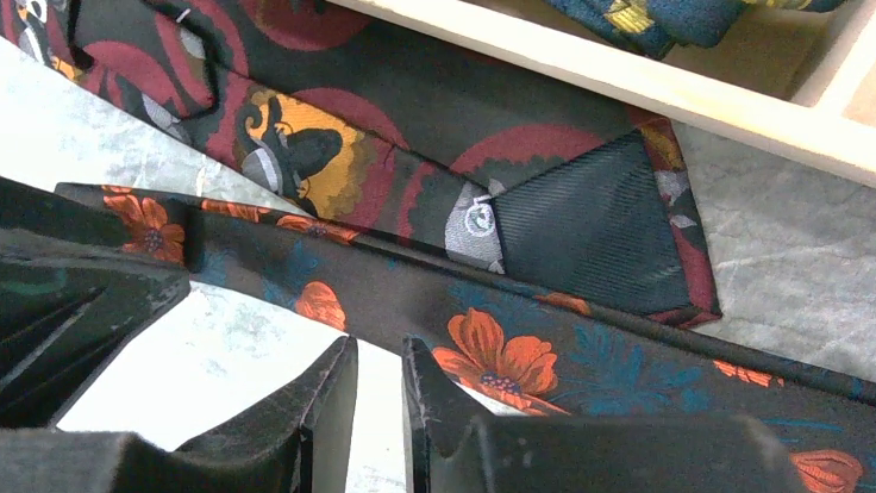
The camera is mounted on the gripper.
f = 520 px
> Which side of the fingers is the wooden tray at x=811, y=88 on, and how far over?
Right 3.1in.
